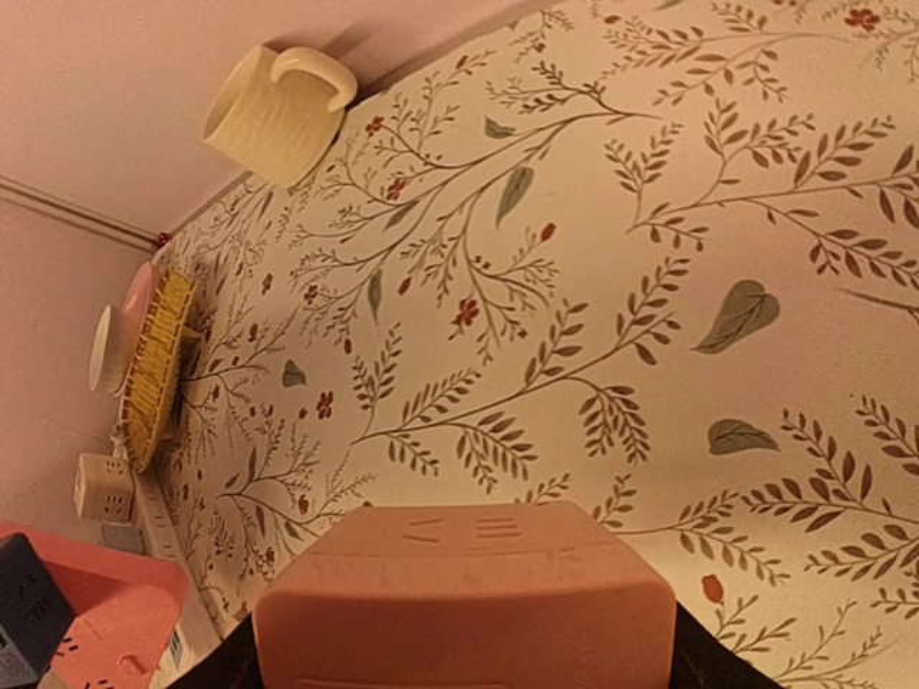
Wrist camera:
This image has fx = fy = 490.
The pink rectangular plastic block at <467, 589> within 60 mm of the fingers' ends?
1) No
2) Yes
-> 2
